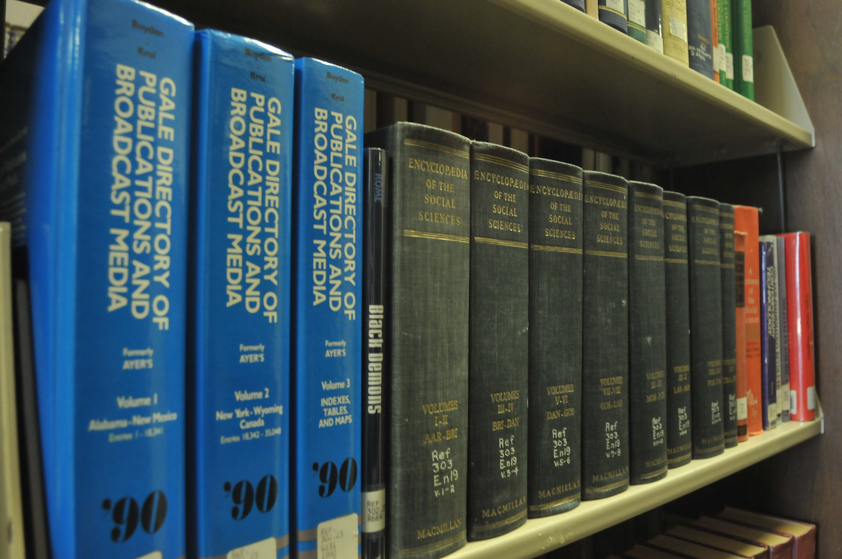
Question: For this photo, is the worn cloth book cover at 498,343 or the blue hardcover book at 769,333 closer to the camera?
Answer: worn cloth book cover

Question: Which is greater in size, the worn cloth book cover at 498,343 or the blue hardcover book at 769,333?
Answer: worn cloth book cover

Question: Longest visible extent of the orange book spine at 751,313, in centimeters? A rough figure will do. Just the number.
Answer: 25

Question: What's the camera's distance to the orange book spine at 751,313, in centimeters? A rough figure will do. Just the number.
Answer: 76

